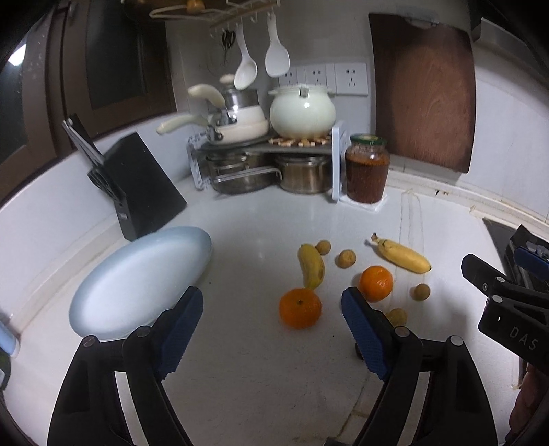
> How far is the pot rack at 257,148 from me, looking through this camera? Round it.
45 centimeters from the camera.
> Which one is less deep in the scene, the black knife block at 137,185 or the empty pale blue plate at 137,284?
The empty pale blue plate is closer to the camera.
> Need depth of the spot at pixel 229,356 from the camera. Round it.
Looks like 20 centimeters.
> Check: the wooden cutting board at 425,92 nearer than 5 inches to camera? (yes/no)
No
